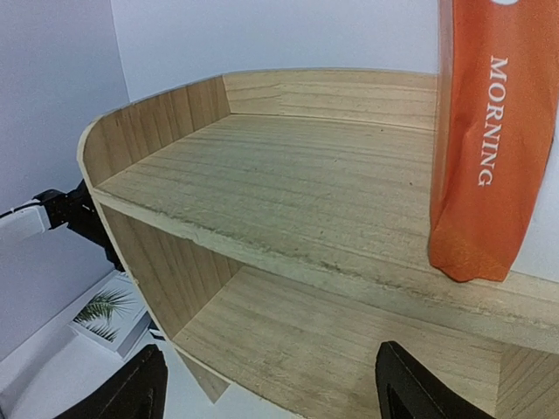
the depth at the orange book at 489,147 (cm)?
7.5 centimeters
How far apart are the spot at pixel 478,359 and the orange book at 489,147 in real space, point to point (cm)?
30.4 centimeters
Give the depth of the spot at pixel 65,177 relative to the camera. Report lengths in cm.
61.7 centimeters
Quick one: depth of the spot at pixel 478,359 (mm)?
253 millimeters
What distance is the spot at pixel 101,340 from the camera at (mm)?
520 millimeters
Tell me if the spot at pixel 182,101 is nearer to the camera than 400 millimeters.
yes
